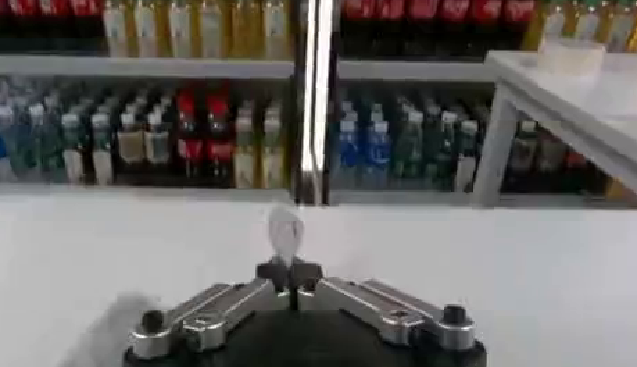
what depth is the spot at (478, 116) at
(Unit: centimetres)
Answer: roughly 120.1 cm
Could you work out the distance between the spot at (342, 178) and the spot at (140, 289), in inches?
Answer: roughly 36.2 in
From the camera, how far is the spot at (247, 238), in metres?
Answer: roughly 0.321 m
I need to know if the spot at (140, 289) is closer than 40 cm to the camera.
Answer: yes
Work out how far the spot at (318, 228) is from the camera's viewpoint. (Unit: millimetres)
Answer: roughly 338 mm
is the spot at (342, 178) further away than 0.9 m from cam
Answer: yes
